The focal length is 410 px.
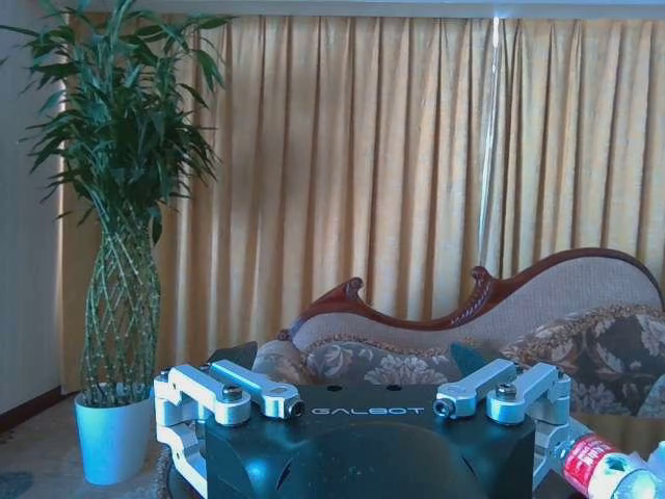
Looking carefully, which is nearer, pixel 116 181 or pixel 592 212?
pixel 116 181

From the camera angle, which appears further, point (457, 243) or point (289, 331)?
point (457, 243)

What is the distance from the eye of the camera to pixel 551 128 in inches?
91.34

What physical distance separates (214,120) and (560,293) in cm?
203.7

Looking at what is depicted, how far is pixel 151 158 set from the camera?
66.94 inches

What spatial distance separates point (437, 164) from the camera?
7.683 feet

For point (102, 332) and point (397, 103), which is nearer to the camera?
point (102, 332)

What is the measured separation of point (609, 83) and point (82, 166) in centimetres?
272.1

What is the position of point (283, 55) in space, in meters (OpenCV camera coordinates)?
(-0.296, -1.157, 2.362)

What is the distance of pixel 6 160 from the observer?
2.080 m

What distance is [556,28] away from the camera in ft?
7.533

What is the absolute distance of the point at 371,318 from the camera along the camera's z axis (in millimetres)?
1849

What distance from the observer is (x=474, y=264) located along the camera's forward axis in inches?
91.66

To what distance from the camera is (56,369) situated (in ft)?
8.112

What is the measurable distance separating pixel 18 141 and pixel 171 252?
954mm

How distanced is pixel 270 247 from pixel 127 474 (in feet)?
4.281

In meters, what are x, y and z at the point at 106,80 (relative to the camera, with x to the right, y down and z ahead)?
(-0.910, -0.698, 1.622)

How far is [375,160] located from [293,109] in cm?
56.2

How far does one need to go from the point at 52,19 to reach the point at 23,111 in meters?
0.554

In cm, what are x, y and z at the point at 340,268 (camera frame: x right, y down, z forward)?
(3.6, 8.0, 239.9)

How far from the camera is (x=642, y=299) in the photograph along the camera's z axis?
5.586 ft
